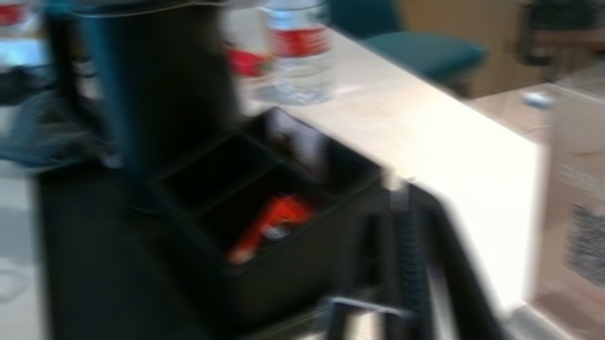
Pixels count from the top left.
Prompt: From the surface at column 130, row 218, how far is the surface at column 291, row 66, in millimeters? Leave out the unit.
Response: 294

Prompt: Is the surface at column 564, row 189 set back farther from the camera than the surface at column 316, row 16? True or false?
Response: False.

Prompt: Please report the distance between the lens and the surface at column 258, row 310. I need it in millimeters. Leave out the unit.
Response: 371

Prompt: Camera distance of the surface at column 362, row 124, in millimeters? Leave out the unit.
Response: 687

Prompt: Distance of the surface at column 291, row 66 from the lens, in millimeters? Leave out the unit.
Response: 745

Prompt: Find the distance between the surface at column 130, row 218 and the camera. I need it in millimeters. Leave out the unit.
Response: 563

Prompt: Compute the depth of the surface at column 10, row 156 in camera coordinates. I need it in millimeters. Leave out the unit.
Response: 678

